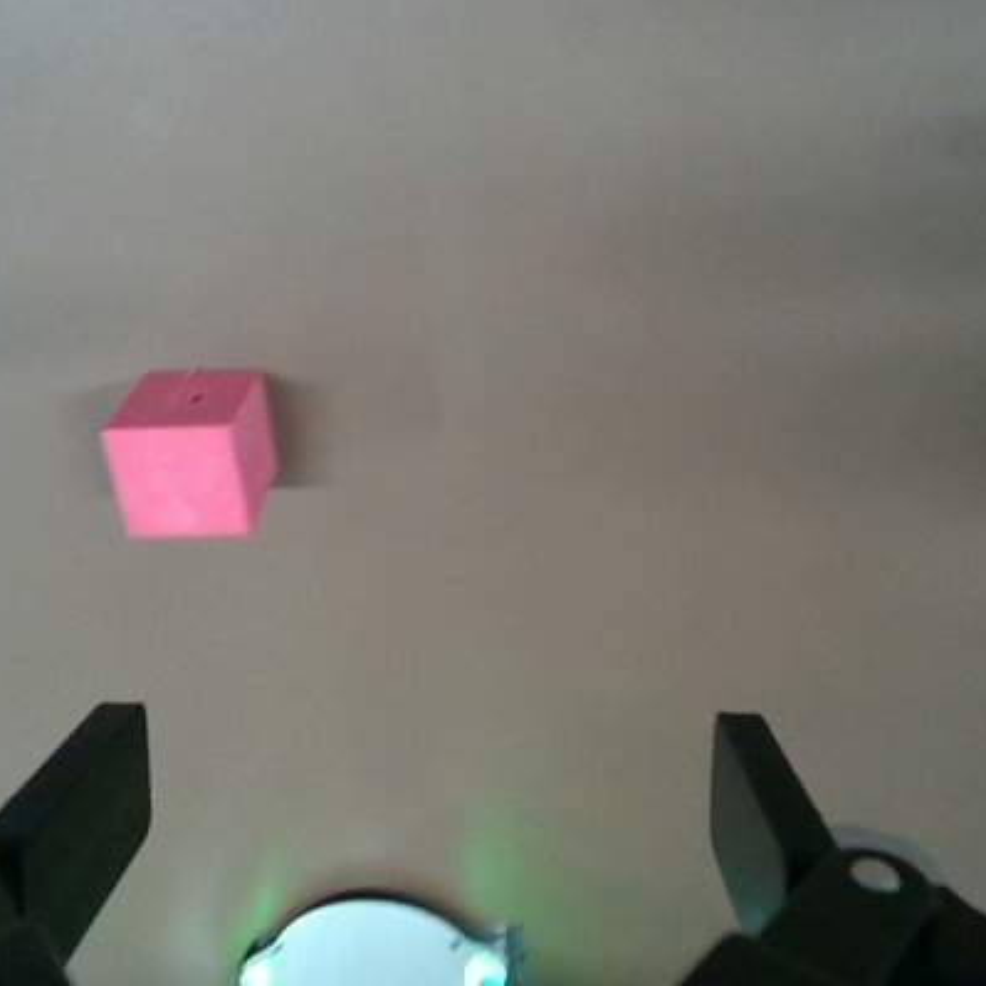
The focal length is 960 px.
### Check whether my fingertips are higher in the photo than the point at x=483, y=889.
Yes.

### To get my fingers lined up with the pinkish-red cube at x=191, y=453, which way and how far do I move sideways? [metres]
Left 0.128 metres.

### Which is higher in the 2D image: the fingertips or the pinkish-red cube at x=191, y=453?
The pinkish-red cube at x=191, y=453.

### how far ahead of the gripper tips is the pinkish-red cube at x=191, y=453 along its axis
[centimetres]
27.6 centimetres.

